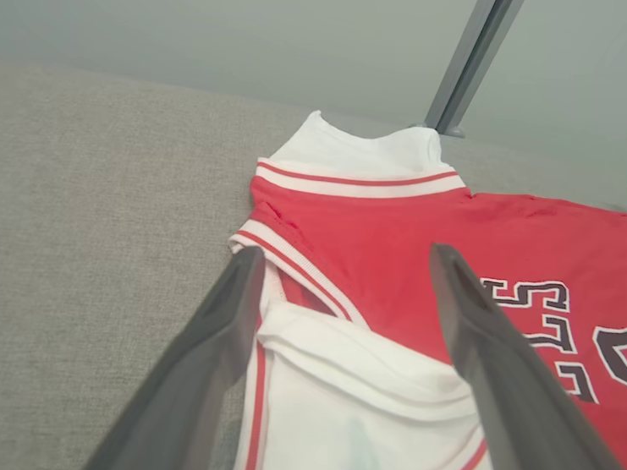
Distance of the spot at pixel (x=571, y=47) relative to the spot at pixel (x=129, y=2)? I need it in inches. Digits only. 26.2
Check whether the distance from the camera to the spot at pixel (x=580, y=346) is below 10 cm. no
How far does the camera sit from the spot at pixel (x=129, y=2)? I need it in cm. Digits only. 54.9
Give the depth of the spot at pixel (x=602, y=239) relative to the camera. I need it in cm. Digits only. 30.8
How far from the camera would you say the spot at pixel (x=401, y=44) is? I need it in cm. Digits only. 61.1
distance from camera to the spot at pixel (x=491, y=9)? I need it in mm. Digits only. 584
